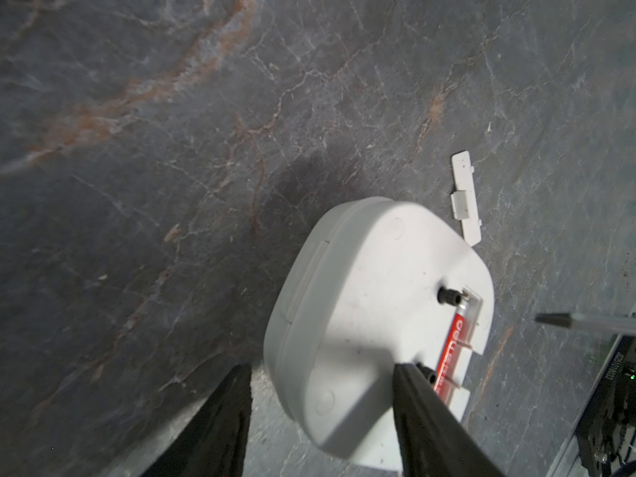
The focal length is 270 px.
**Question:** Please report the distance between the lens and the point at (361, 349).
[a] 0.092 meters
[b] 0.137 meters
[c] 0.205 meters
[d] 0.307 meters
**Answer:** a

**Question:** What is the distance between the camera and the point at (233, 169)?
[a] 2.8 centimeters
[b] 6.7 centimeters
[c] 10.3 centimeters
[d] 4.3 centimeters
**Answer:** c

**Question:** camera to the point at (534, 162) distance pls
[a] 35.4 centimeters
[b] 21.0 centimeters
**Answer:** b

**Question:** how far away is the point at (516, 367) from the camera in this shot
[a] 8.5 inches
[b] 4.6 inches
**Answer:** a

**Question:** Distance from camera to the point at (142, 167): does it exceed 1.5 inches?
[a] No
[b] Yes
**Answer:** b

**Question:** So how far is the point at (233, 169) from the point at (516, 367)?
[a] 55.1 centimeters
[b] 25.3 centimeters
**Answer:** b

